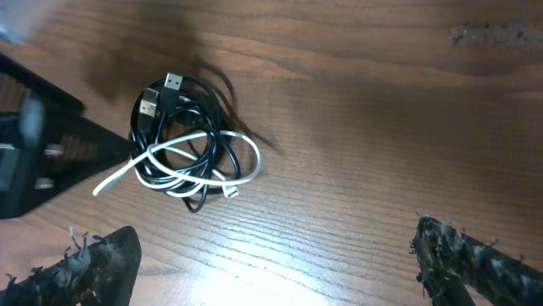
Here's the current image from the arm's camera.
farther-by the point at (115,212) vs the point at (361,82) (inches) = 1.6
measured depth of the point at (515,195) (inches) = 7.4
the point at (101,61) depth from viewpoint (inches) = 11.0
